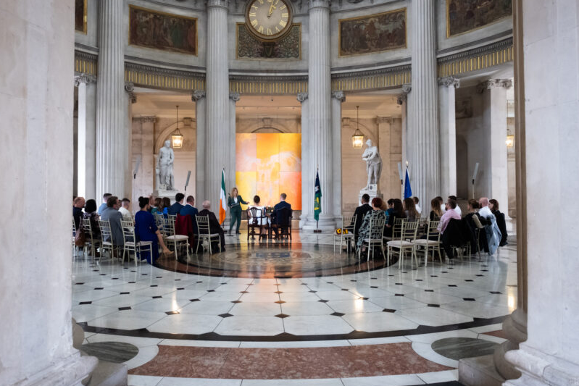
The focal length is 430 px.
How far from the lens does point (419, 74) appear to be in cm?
1414

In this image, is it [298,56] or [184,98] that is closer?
[298,56]

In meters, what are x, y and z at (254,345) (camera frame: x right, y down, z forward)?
(-0.30, 1.29, 3.70)

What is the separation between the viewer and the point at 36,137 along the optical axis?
6.77 ft

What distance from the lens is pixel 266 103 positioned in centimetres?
1953

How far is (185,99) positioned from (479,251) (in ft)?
47.0

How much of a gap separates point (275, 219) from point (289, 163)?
885 centimetres

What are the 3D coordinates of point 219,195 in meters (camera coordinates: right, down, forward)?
(-2.46, 0.07, 15.17)

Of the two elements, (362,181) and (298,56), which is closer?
(298,56)

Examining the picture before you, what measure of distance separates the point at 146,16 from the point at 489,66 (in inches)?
442

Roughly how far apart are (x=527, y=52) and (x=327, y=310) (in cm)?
341

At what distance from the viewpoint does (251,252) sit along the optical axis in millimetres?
9717

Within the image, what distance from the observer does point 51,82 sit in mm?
2159

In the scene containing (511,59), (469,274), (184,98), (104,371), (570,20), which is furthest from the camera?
(184,98)

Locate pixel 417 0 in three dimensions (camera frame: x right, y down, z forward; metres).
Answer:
(4.17, -6.31, 14.19)

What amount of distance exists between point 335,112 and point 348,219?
607cm

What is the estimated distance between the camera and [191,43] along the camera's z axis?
50.7 feet

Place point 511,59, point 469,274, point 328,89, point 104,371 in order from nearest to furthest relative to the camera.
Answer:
point 104,371 → point 469,274 → point 511,59 → point 328,89

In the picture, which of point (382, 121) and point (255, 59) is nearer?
point (255, 59)

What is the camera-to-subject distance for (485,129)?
15489 mm

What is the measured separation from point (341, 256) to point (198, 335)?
18.4ft

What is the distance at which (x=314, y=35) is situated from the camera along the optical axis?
50.7 ft

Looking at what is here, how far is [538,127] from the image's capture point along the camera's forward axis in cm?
224
